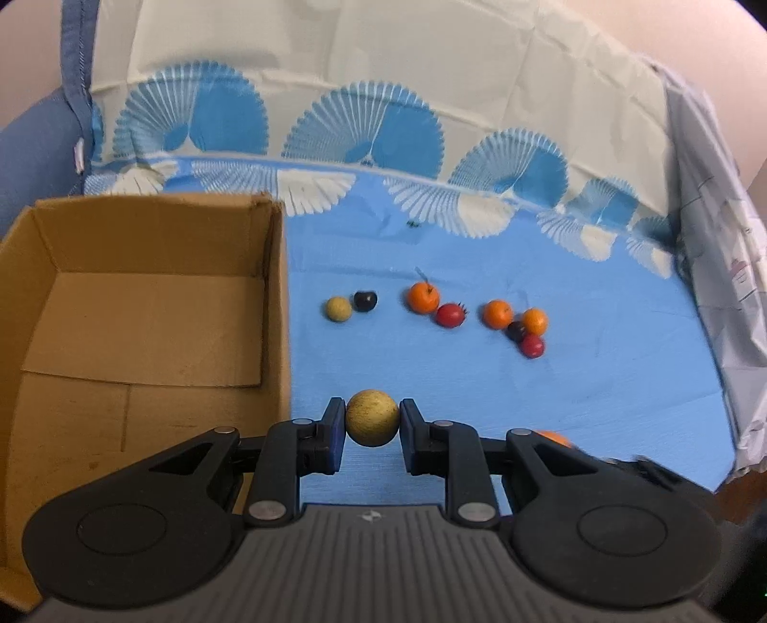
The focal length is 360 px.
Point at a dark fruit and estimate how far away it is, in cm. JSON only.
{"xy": [366, 301], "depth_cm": 39.8}
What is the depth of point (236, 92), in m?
0.424
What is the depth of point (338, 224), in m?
0.479
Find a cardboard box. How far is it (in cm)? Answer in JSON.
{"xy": [145, 312], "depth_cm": 30.3}
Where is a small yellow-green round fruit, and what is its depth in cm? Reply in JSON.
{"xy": [371, 411], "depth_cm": 13.0}
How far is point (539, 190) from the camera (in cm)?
64.1
